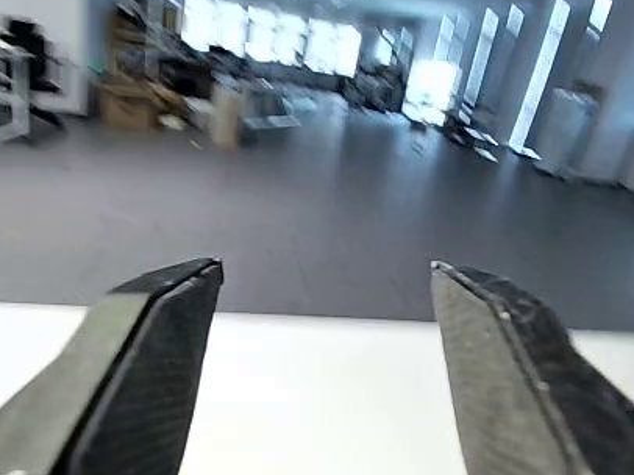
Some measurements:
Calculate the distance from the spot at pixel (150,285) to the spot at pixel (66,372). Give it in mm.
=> 20
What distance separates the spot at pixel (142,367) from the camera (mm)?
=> 64
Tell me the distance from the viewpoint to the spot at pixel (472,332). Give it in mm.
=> 74
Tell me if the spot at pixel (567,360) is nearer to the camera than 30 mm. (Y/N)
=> N
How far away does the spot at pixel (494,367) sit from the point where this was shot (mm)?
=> 66
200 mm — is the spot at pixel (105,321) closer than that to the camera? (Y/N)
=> Y
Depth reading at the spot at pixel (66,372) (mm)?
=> 60
